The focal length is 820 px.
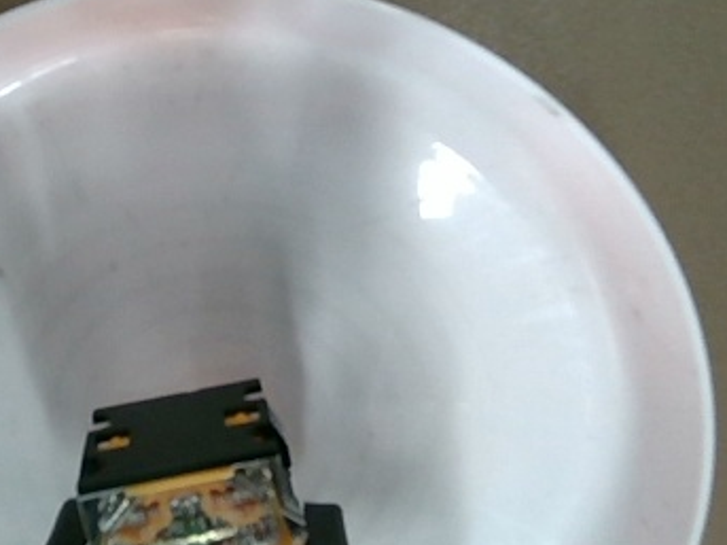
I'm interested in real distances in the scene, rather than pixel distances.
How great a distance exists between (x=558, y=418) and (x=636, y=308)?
1.08 inches

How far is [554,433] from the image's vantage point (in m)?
0.169

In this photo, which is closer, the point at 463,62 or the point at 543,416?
the point at 463,62

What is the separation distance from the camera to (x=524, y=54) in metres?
0.156

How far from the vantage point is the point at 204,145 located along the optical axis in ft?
0.487

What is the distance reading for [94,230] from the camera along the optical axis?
152 mm

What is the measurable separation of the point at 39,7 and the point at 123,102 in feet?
0.072

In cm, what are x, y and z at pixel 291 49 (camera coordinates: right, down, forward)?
(-1.3, -3.9, 14.2)

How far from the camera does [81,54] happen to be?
138 mm

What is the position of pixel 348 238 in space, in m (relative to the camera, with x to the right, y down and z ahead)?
(-0.003, -0.006, 0.156)

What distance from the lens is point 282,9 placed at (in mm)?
136

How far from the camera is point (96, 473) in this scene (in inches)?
4.99

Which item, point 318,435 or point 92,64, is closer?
point 92,64

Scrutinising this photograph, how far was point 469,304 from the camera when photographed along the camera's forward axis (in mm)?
161

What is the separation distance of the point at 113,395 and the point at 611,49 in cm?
11.7

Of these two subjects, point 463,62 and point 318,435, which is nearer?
point 463,62

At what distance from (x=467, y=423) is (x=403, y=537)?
0.029 meters

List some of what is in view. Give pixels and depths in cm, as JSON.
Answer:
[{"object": "orange switch", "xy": [191, 529], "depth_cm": 12.4}]
